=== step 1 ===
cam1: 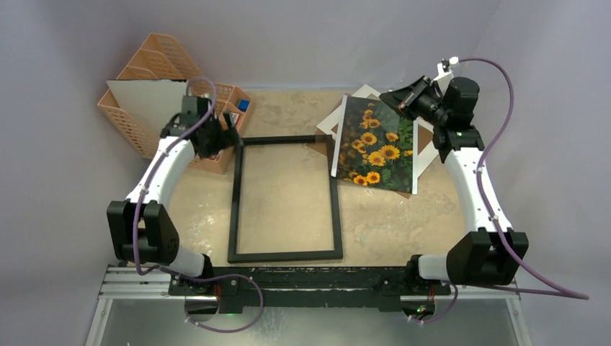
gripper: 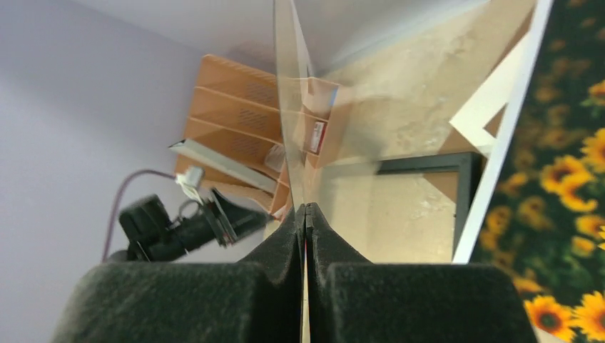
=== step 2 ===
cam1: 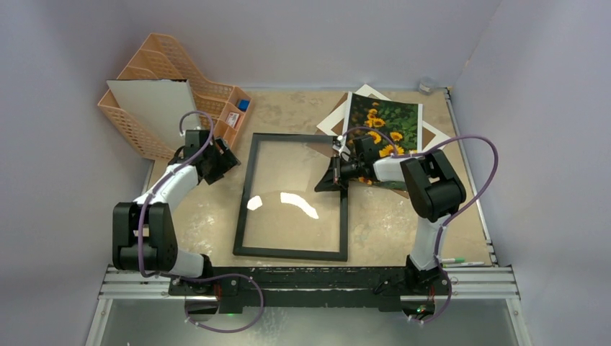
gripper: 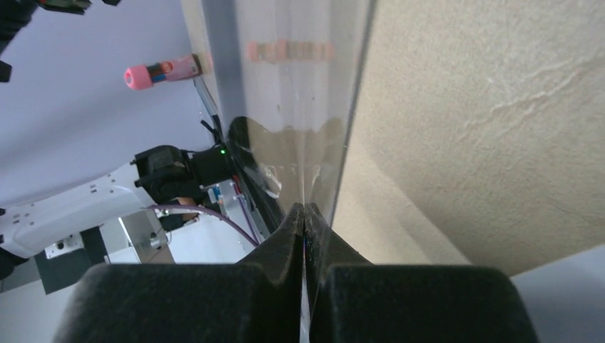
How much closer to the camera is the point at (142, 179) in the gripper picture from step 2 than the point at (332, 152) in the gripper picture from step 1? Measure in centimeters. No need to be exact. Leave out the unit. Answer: 23
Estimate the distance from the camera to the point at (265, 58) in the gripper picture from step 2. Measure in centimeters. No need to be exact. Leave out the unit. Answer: 26
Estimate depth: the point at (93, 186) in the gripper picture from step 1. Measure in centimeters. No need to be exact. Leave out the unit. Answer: 75
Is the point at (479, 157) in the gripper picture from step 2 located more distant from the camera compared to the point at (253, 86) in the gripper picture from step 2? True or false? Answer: false
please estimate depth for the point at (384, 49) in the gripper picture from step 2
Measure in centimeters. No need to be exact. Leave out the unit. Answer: 12
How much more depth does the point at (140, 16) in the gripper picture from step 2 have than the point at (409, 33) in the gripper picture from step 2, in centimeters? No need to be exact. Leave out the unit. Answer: 49
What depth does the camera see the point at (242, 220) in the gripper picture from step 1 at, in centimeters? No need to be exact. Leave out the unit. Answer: 53
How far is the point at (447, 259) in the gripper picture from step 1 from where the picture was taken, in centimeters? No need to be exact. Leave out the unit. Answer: 44
